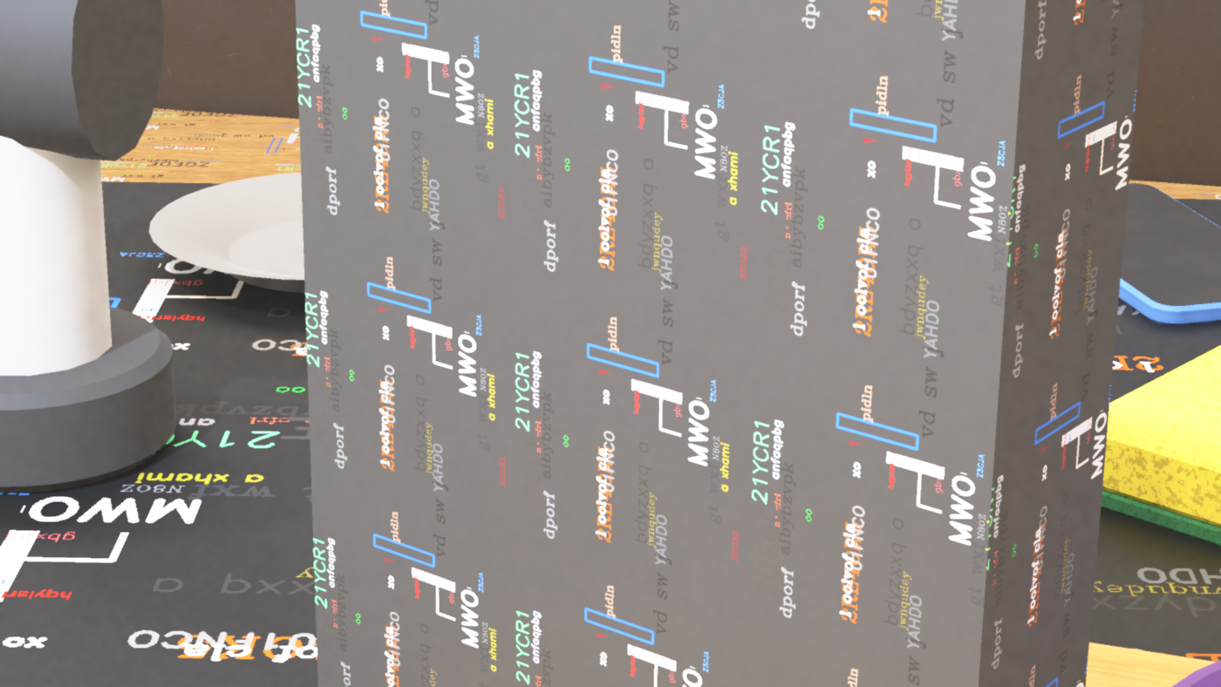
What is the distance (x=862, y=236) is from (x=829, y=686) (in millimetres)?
104

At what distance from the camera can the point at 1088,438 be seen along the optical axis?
0.555 meters

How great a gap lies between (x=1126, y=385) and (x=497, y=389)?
411 mm

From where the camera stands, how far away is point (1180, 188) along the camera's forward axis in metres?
3.995

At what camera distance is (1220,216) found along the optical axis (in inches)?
44.84

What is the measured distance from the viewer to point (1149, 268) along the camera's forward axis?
1.046 m

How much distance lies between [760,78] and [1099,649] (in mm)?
288

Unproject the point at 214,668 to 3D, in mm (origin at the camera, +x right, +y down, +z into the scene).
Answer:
(-113, 93, 735)

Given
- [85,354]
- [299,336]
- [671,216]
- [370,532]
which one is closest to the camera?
[671,216]

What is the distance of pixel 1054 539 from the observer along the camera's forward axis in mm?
553

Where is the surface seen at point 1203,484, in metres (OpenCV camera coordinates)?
(0.188, 0.045, 0.815)

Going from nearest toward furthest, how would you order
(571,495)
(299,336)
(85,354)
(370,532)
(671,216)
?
1. (671,216)
2. (571,495)
3. (370,532)
4. (85,354)
5. (299,336)

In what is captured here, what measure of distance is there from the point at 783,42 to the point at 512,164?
3.19 inches

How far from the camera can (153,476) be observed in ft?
2.824

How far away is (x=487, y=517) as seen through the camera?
61.2cm

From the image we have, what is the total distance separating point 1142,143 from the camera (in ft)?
13.160

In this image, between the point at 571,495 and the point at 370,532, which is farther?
the point at 370,532

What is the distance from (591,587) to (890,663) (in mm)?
80

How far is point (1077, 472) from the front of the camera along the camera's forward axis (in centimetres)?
55.5

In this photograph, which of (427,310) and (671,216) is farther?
(427,310)

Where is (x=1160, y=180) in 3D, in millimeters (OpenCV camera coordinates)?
(859, -256, 4025)
